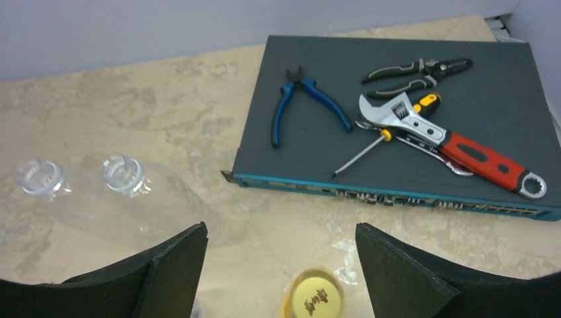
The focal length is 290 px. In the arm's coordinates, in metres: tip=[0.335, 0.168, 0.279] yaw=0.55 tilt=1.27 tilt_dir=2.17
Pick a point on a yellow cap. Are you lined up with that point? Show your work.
Yellow cap: at (316, 296)
Going straight down, the gripper lands at: (309, 292)
Error right in the image ≈ 0.015 m
Error up in the image ≈ -0.026 m
Image right, in the arm's axes = (cos(yaw), sin(yaw)) = (cos(0.55), sin(0.55)) = (0.853, 0.523)
Image up, in the arm's axes = (-sin(yaw), cos(yaw)) = (-0.523, 0.853)
Move = error right × image right + error up × image up = 0.015 × (0.853, 0.523) + (-0.026) × (-0.523, 0.853) = (0.026, -0.014) m
New position = tip + move = (0.335, 0.168) + (0.026, -0.014) = (0.361, 0.154) m
Distance to move = √(0.026² + (-0.014)²) = 0.030 m
Lined up (within 0.02 m)? 0.030 ≥ 0.02, so no
